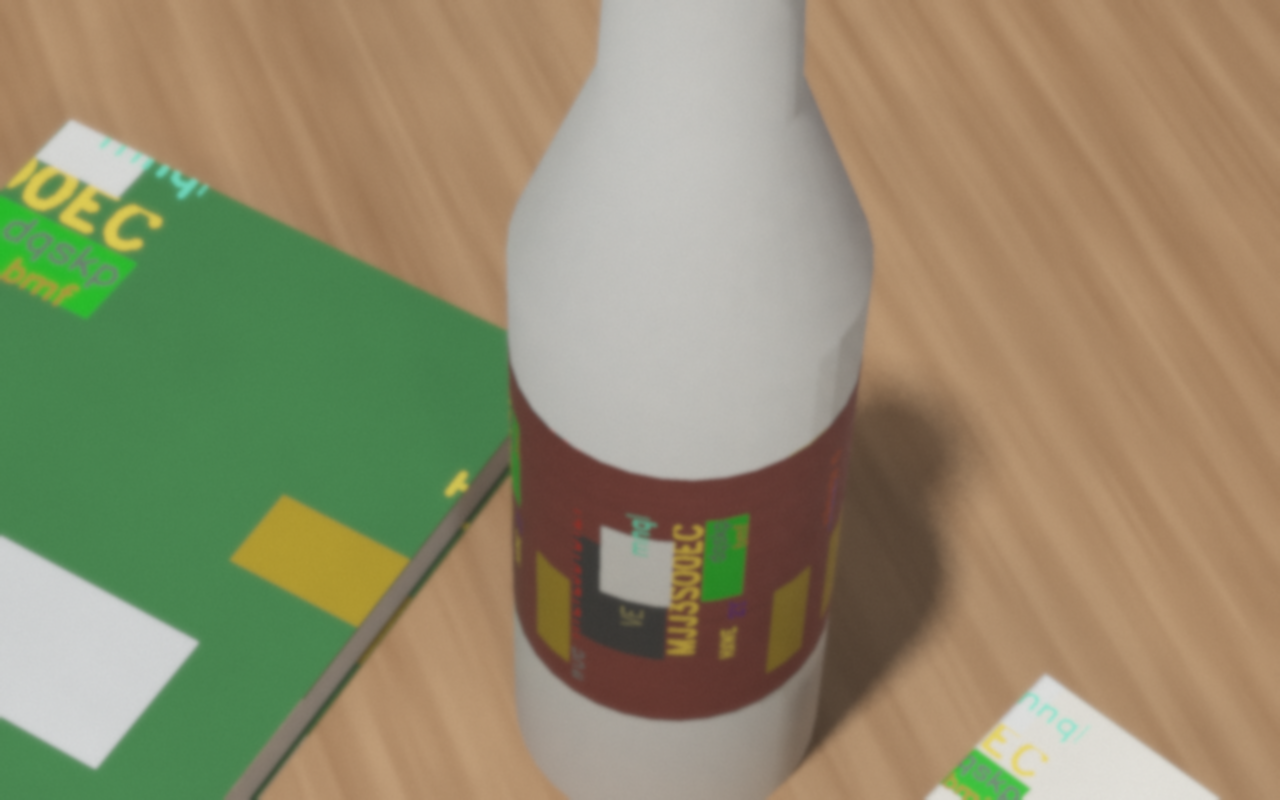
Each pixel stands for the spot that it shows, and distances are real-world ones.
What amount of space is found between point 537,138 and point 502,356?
7.7 centimetres

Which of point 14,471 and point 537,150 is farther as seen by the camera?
point 537,150

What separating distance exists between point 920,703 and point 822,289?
152 mm

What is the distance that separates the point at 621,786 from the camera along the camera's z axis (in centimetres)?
57.1

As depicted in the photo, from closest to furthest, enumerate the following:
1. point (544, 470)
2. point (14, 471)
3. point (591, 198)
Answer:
point (591, 198)
point (544, 470)
point (14, 471)

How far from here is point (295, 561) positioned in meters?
0.600

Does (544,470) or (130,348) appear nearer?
(544,470)

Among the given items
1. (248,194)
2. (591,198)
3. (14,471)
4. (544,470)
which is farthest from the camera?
(248,194)

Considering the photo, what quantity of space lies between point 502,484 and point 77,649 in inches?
3.83

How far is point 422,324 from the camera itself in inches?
25.12

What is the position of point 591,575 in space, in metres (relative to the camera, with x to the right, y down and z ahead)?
(-0.008, 0.030, 0.520)

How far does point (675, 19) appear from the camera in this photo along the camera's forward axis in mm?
430

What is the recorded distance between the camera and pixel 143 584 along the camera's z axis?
0.596 meters

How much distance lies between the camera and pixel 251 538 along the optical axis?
1.980 ft

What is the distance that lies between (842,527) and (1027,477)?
0.042 m

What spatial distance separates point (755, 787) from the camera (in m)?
0.579

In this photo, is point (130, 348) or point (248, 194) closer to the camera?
point (130, 348)

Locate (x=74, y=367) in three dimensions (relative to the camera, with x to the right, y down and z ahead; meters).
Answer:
(-0.118, -0.007, 0.629)

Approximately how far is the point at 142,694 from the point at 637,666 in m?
0.105

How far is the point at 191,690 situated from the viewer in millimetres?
581

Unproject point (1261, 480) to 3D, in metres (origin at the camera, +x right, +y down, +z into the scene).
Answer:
(0.131, 0.017, 0.636)

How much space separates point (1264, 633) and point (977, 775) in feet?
0.391

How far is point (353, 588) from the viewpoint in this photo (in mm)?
597
